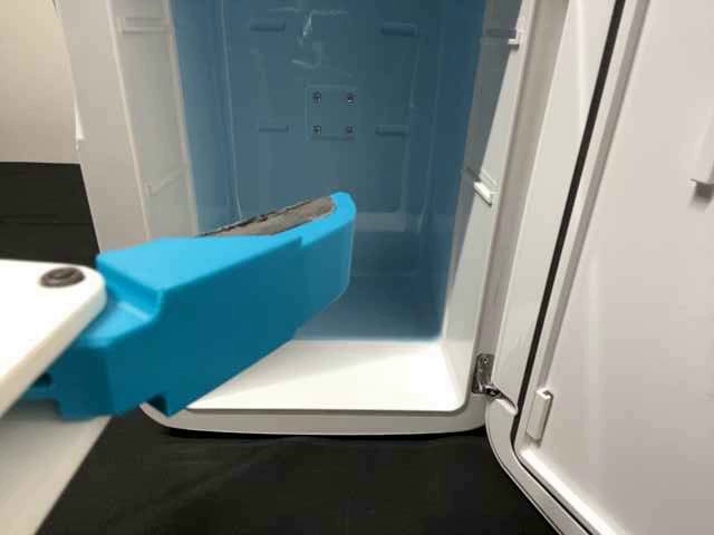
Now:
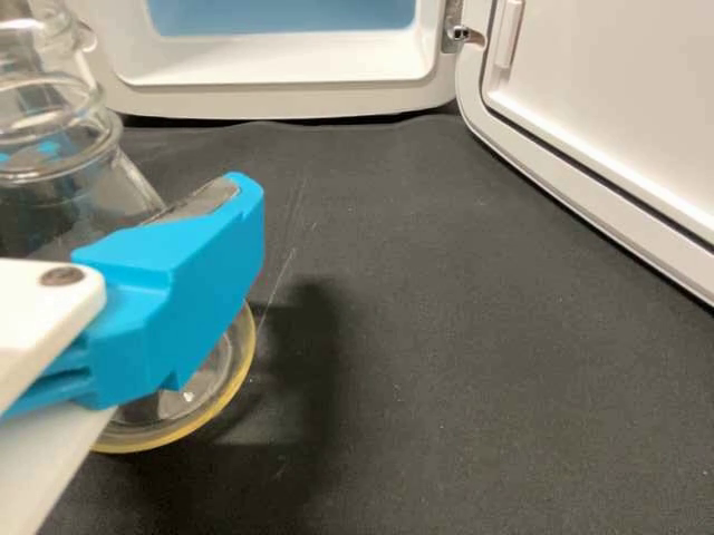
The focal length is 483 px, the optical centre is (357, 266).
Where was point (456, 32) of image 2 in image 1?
[487, 390]
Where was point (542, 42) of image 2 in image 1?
[573, 439]
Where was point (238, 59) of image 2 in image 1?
[284, 374]
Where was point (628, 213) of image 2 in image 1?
out of view
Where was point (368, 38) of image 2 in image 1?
[400, 350]
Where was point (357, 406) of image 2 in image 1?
out of view
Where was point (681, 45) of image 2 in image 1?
out of view
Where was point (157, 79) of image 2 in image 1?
[212, 401]
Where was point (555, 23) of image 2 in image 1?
[584, 431]
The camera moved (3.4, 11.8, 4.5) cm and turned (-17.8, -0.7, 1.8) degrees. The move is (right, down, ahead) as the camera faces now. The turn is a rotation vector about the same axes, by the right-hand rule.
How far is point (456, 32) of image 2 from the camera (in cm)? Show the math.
Same point in image 1: (487, 390)
Lens distortion: small
Corrected for the turn = (487, 390) rotated by (17.8, 0.7, -1.8) degrees = (491, 233)
Shift in y = 233 - 32 = 201 px
Pixels from centre = 233 - 266 = -33 px
Depth = (focal length · move down - pixels from centre · move ahead) / shift = (483 · 11.8 - (-33) · 4.5) / 201 = (5699.4 - (-148.5)) / 201 = 5847.9 / 201 = 29.1 cm
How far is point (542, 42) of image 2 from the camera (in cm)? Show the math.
Same point in image 1: (573, 439)
Lens distortion: small
Corrected for the turn = (573, 439) rotated by (17.8, 0.7, -1.8) degrees = (571, 276)
Shift in y = 276 - 42 = 234 px
Pixels from centre = 276 - 266 = 10 px
Depth = (focal length · move down - pixels from centre · move ahead) / shift = (483 · 11.8 - 10 · 4.5) / 234 = (5699.4 - 45) / 234 = 5654.4 / 234 = 24.2 cm
